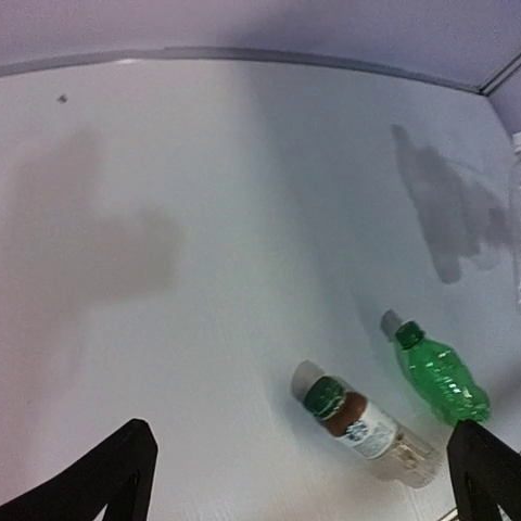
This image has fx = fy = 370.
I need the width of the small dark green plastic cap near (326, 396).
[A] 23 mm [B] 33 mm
[B]
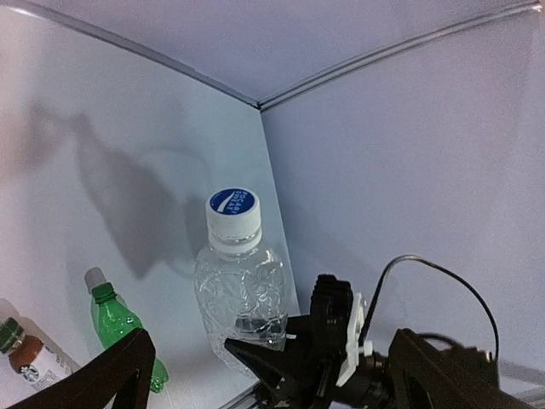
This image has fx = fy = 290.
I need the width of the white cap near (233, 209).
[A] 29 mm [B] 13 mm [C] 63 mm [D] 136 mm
[A]
